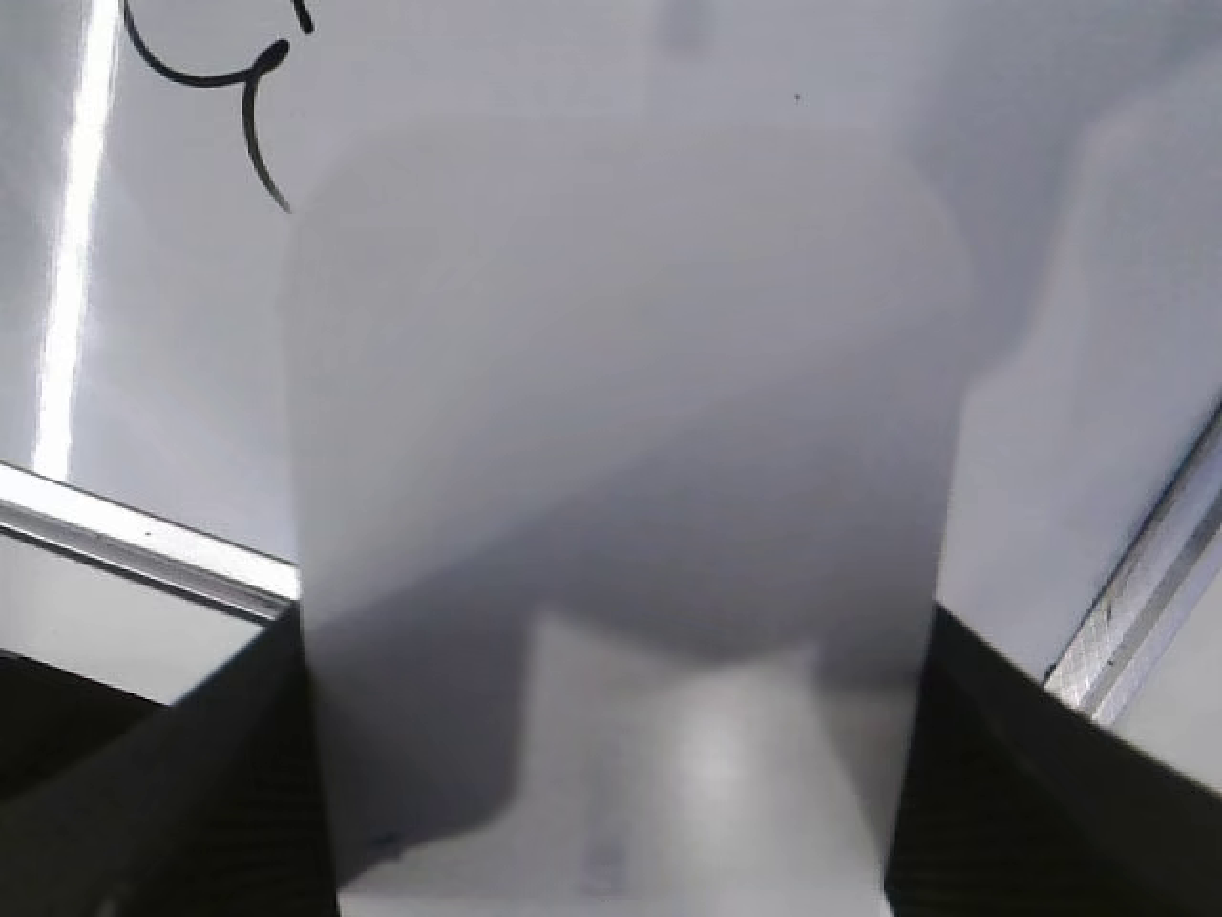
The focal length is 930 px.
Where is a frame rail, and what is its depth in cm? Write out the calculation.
Location: (134, 535)
Opposite edges: (132, 577), (154, 516)
Span in pixels = √((154 − 132)² + (577 − 516)²) = 65 px
Real span ≈ 1.6 cm
Distance = focal length × real span / span in pixels = 930 × 1.6 / 65 = 22.9 cm
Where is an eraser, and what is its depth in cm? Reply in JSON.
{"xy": [623, 478], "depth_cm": 8.9}
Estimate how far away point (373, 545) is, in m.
0.091
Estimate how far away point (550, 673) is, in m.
0.095
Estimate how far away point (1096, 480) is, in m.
0.207
